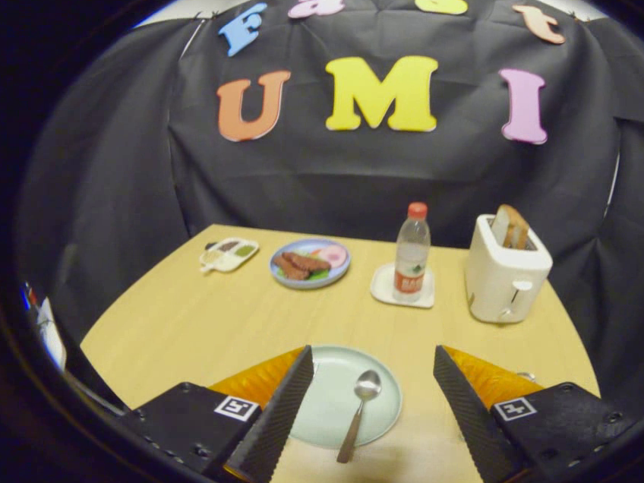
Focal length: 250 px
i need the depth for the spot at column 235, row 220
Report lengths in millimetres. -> I'd say 977 millimetres.
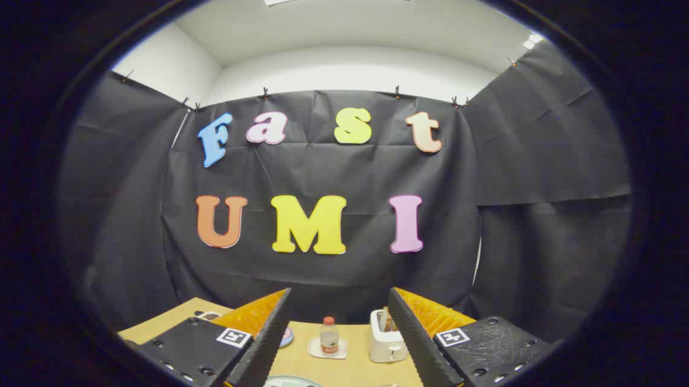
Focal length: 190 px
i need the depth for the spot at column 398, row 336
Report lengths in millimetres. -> I'd say 380 millimetres.
